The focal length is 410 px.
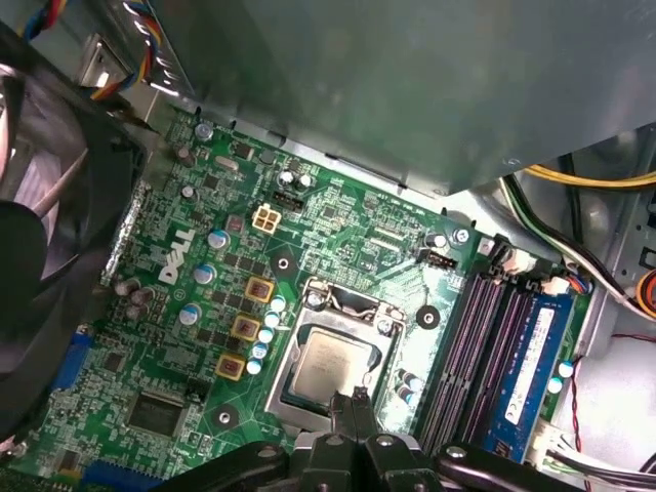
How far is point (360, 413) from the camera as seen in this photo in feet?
0.441

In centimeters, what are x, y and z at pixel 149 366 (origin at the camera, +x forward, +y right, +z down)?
(18.1, -8.1, 5.2)

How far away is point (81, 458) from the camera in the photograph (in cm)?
17.6

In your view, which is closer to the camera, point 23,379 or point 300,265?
point 23,379

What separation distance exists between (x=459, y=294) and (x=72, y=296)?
165 millimetres

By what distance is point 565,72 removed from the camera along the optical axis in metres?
0.084

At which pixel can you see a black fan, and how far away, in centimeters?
(41, 236), 9.5 centimeters

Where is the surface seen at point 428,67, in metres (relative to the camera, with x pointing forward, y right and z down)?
(0.101, 0.025, -0.046)

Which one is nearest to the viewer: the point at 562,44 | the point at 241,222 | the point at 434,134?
the point at 562,44

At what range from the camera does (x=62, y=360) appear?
128 mm

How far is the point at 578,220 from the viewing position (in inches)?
8.61

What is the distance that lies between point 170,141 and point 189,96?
26 mm

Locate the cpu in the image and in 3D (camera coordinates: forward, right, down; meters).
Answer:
[330,361], at (0.187, 0.001, 0.051)

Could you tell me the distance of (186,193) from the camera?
7.09 inches

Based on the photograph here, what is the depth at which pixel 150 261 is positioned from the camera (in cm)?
18.3

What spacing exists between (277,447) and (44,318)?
0.269 ft

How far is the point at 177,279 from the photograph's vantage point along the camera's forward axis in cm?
18.4

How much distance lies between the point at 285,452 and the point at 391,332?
0.102 metres

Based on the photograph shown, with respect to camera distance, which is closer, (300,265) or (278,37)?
(278,37)

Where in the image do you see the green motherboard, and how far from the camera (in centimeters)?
(338,231), 19.5 centimeters
